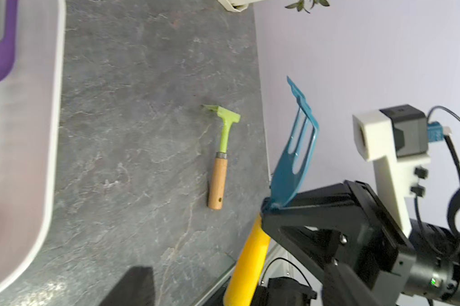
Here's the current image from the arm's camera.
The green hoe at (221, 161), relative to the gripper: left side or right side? Left.
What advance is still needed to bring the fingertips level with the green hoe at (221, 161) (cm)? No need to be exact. 35 centimeters.
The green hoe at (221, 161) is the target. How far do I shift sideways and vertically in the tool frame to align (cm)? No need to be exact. Left: 2 centimeters / down: 21 centimeters.
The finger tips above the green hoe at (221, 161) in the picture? No.
